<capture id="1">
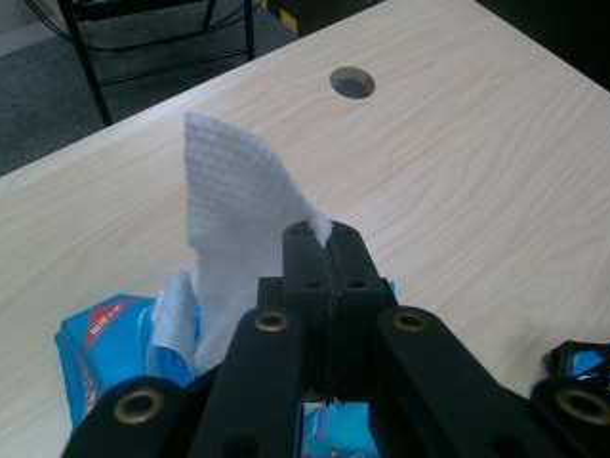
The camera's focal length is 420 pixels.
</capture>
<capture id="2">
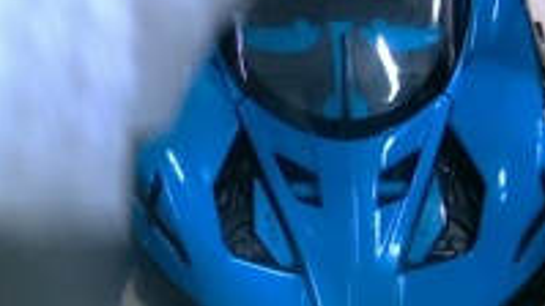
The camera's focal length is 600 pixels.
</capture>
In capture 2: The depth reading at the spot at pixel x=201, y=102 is 8.1 cm.
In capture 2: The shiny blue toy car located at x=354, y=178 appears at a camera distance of 7.5 cm.
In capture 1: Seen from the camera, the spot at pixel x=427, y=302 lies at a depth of 33.7 cm.
